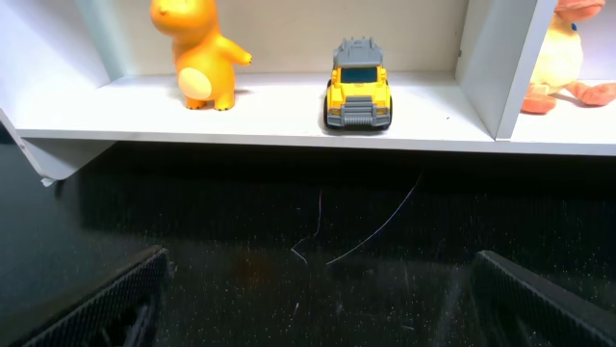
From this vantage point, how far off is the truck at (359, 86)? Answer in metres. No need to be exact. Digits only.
0.27
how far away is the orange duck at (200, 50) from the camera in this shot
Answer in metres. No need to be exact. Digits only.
0.32
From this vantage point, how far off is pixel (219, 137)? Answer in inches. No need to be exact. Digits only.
13
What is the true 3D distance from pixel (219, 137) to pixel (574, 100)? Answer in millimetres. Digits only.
365
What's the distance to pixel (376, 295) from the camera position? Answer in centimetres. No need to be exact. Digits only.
25
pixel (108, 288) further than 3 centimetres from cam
Yes.
